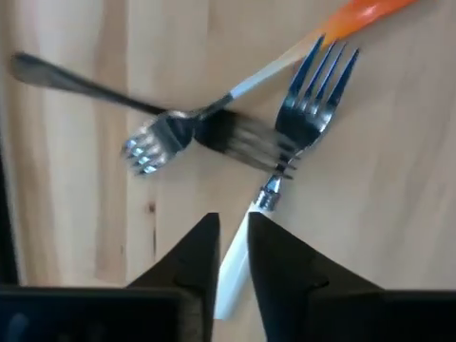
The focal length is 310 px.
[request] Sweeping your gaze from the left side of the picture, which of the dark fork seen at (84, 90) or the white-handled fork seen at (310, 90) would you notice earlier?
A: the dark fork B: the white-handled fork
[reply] A
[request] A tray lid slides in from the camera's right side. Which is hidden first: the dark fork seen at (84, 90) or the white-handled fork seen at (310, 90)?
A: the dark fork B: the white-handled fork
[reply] B
